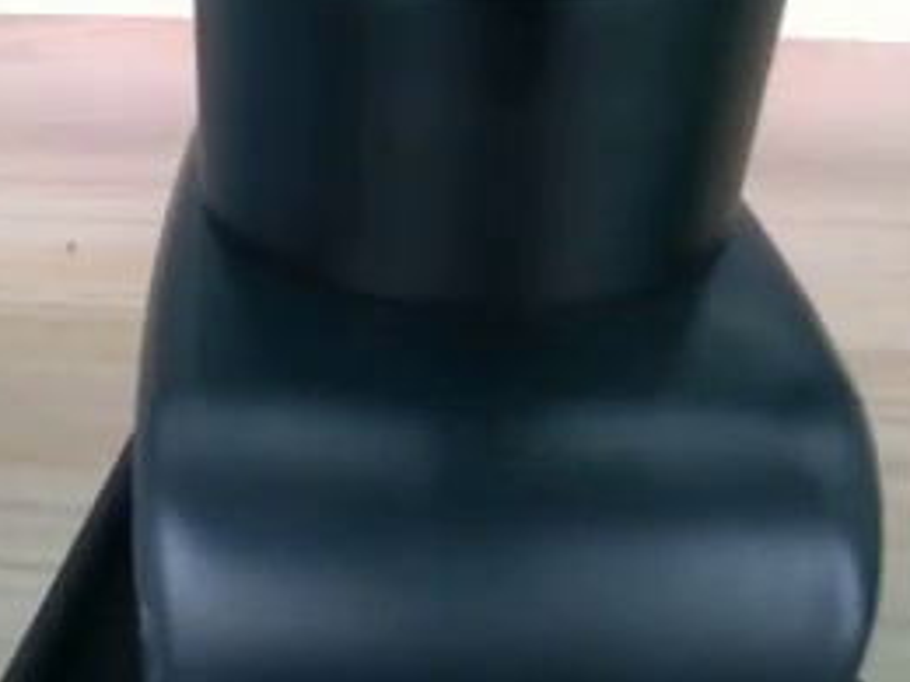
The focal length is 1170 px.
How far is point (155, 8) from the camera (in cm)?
44.1
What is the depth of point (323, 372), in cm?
6.0
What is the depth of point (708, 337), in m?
0.062
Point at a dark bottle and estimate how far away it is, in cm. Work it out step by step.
Position in the image: (509, 470)
Edge pixels: (141, 400), (855, 400)
Apparent span = 855 − 141 = 714 px
True span ≈ 3.7 cm
Depth = focal length × true span / apparent span = 1170 × 3.7 / 714 = 6.1 cm
